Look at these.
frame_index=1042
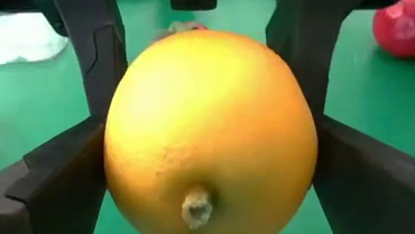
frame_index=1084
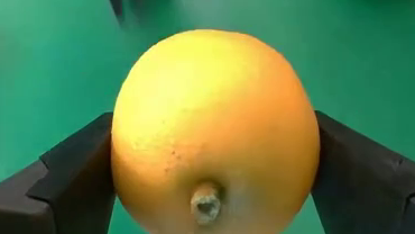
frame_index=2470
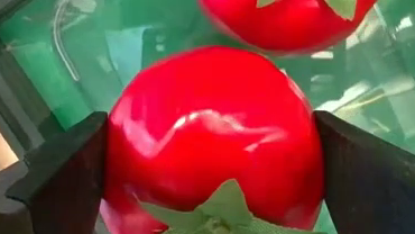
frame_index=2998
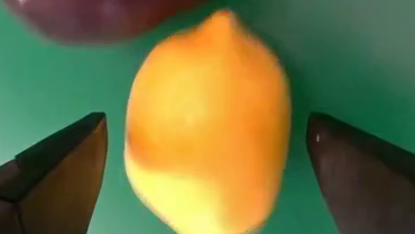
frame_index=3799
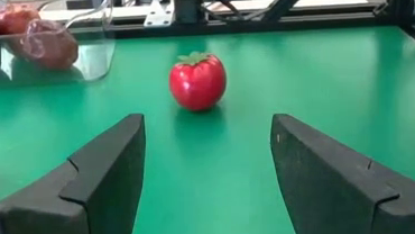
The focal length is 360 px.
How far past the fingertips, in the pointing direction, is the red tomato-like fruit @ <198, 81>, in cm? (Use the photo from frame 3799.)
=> Something like 28.8 centimeters.
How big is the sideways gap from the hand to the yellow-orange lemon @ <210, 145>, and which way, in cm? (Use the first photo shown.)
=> Looks like 0.3 centimeters to the left.
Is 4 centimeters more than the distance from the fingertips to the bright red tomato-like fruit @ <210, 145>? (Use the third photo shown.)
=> yes
